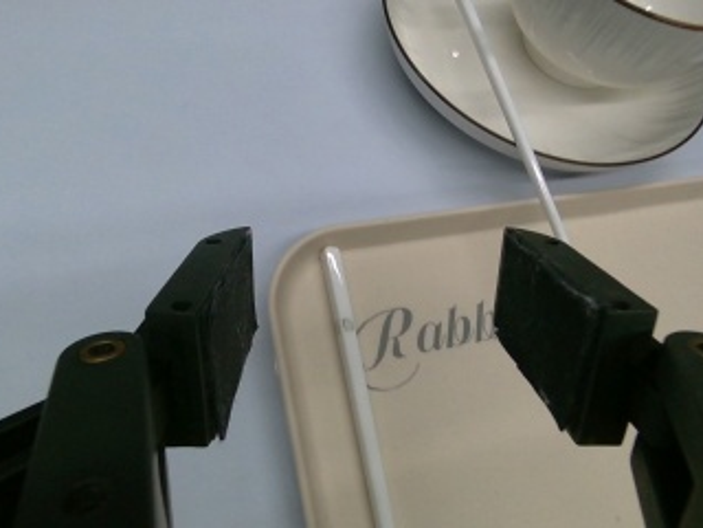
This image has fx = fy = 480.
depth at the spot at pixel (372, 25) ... 26.9 centimetres
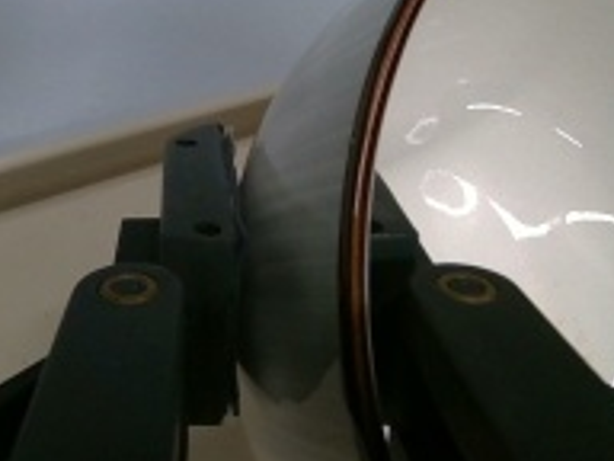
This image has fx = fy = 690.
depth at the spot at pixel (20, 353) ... 11.8 centimetres
